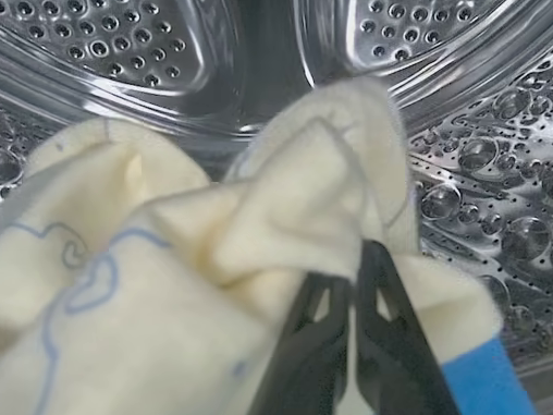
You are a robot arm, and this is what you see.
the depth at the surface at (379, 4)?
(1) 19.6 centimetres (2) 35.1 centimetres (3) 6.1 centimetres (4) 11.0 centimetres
2
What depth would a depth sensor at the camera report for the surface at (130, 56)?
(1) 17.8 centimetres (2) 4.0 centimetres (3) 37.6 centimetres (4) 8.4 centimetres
3
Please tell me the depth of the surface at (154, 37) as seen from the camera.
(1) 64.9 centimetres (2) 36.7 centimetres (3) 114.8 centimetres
2
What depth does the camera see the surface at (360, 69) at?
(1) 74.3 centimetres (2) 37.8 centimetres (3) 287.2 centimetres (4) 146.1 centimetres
2
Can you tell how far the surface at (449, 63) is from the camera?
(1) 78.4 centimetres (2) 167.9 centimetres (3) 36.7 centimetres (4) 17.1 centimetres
3
